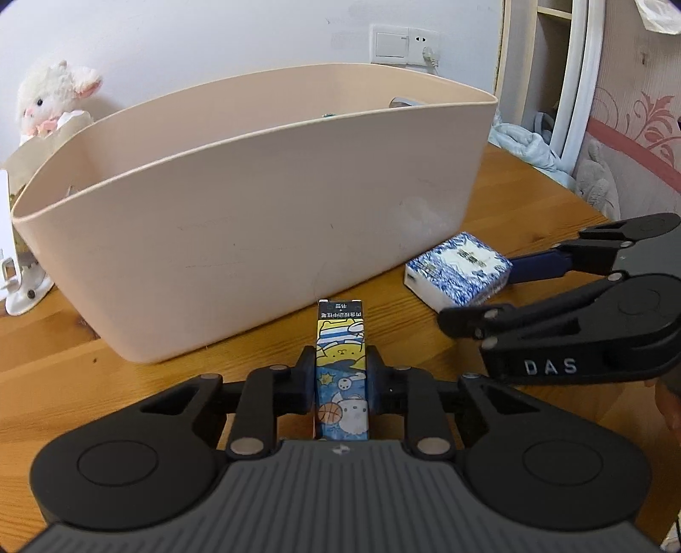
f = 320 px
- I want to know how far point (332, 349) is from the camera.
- Approximately 136 millimetres
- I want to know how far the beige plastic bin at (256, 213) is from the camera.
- Approximately 112 millimetres
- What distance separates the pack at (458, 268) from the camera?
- Approximately 189 millimetres
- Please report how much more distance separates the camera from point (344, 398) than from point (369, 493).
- Approximately 70 millimetres
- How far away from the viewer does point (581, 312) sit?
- Approximately 94 millimetres
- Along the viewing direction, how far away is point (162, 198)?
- Approximately 88 millimetres
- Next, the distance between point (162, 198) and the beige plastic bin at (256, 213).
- Approximately 36 millimetres
